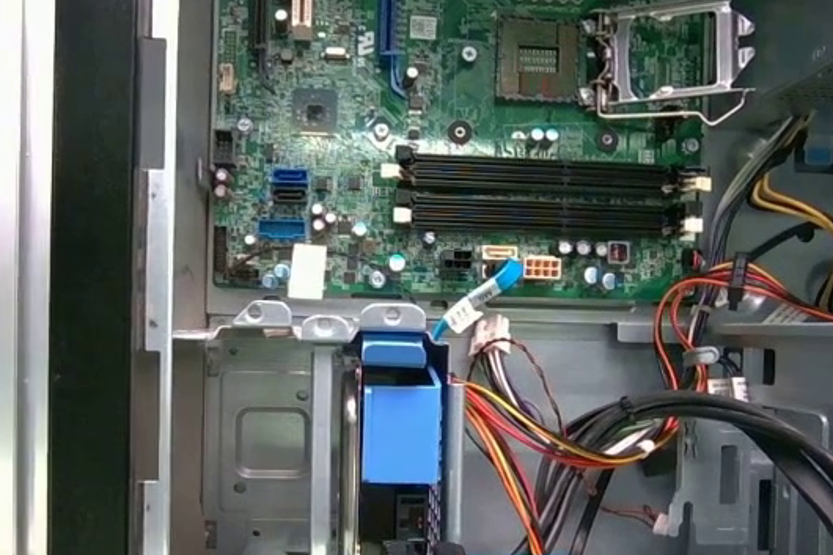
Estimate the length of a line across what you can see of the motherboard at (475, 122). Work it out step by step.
Physical size ≈ 24.5 cm
Endpoints: (215, 119), (703, 126)
Size in the image = √((703 - 215)² + (126 - 119)²) = 488 px
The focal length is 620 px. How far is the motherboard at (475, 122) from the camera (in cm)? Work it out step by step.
Distance from the camera = focal length × physical size / size in the image = 620 × 24.5 / 488 = 31.1 cm
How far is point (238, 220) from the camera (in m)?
0.302
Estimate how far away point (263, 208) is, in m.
0.302
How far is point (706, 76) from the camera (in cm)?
30.3
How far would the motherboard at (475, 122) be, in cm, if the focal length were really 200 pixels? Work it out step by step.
Distance from the camera = focal length × physical size / size in the image = 200 × 24.5 / 488 = 10.0 cm
